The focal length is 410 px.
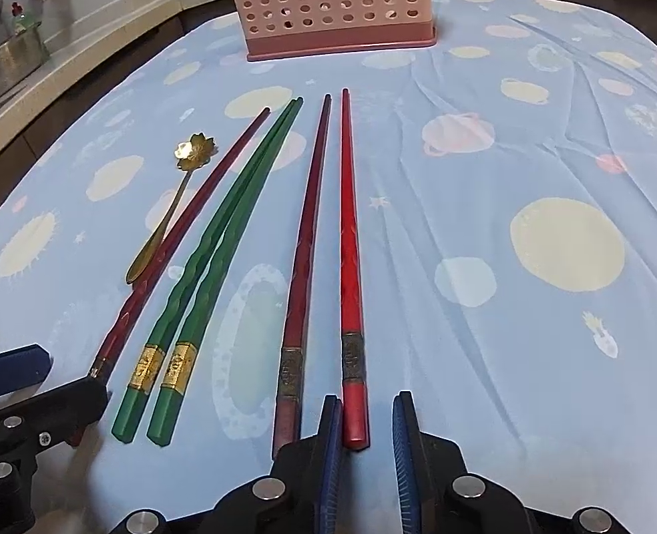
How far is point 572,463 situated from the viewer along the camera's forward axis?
9.6cm

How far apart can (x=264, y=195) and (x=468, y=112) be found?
13.3 cm

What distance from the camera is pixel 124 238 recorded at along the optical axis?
214 millimetres

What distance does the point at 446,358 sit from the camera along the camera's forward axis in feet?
0.426

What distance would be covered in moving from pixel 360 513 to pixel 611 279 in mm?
127

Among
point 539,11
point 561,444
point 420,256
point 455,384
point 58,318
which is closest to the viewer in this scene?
point 561,444

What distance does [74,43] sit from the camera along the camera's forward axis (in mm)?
816

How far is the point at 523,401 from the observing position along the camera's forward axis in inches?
4.47

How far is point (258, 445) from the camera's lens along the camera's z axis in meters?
0.123

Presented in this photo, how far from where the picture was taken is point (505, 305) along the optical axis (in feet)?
0.455

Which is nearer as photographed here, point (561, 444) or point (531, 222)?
point (561, 444)

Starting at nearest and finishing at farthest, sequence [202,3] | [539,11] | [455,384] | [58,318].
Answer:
1. [455,384]
2. [58,318]
3. [539,11]
4. [202,3]

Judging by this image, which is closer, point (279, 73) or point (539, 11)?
point (279, 73)

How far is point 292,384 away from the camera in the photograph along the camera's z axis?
0.133 metres

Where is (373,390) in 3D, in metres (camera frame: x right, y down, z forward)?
(0.014, 0.040, 0.128)

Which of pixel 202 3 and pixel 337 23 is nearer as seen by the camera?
pixel 337 23

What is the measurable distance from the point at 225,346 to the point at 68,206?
20.6 centimetres

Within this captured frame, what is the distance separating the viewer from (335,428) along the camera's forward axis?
10.2cm

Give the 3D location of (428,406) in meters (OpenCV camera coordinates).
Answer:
(0.031, 0.043, 0.120)

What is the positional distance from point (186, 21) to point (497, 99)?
844 millimetres

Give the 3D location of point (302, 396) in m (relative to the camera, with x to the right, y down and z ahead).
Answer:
(-0.009, 0.042, 0.131)

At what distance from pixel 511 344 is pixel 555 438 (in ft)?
0.118

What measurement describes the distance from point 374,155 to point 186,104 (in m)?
0.207
